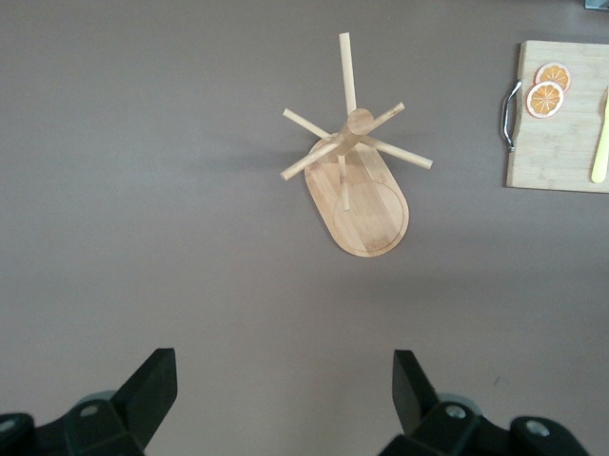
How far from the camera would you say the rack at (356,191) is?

It's about 618 mm away.

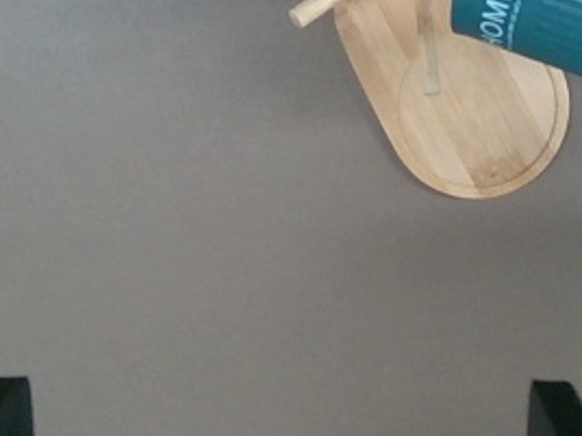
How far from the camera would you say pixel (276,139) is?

It's about 633 mm away.

